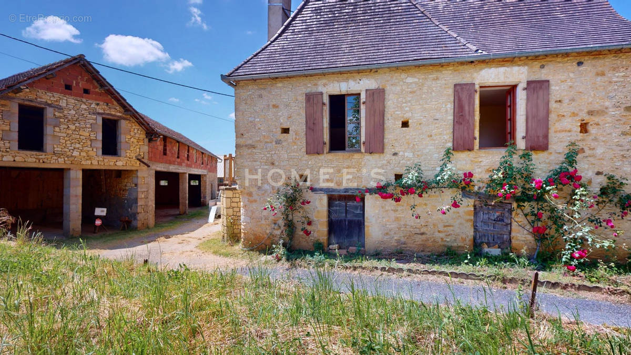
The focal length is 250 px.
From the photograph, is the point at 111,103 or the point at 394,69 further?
the point at 111,103

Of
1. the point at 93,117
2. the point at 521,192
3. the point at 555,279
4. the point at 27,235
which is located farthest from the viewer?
the point at 93,117

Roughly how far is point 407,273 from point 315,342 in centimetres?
350

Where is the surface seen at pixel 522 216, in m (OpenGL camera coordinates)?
(4.77, -0.90, -5.68)

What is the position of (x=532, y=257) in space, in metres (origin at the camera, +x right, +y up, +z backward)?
(4.84, -1.80, -5.50)

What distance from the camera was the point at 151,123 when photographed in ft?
43.1

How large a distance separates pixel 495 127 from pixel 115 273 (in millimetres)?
10925

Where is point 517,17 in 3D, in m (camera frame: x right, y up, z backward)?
(5.41, 4.29, -6.61)

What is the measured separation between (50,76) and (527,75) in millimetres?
13475

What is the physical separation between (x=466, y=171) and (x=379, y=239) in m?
2.58

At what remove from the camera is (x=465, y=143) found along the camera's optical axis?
5.72 meters

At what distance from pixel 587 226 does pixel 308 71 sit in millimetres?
7053

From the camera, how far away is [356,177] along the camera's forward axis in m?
6.25

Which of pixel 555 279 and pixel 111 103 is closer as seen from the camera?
pixel 555 279

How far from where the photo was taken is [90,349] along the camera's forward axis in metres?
2.01

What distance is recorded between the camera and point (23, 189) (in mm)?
11109

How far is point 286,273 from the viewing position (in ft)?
17.2

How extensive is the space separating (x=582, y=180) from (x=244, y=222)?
26.3ft

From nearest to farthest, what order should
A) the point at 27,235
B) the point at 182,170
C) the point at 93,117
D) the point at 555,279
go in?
the point at 555,279 < the point at 27,235 < the point at 93,117 < the point at 182,170

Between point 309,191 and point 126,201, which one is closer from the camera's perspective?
point 309,191

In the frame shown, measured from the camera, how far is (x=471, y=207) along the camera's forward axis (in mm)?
5793

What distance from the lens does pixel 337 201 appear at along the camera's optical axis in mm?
6555

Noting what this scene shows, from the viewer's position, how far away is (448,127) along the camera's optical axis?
5.82 m
